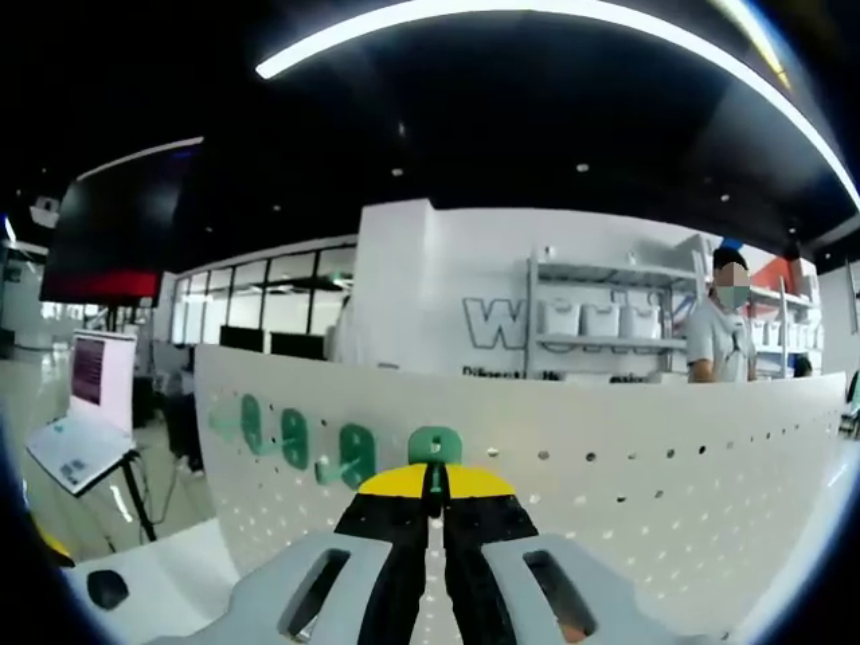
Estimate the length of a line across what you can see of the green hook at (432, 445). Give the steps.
True size ≈ 2.5 cm
Opposite edges: (407, 445), (461, 445)
Size in the image = 461 − 407 = 54 px
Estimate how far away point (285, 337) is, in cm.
320.7
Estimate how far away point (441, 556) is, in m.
0.14
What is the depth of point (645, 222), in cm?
218.8
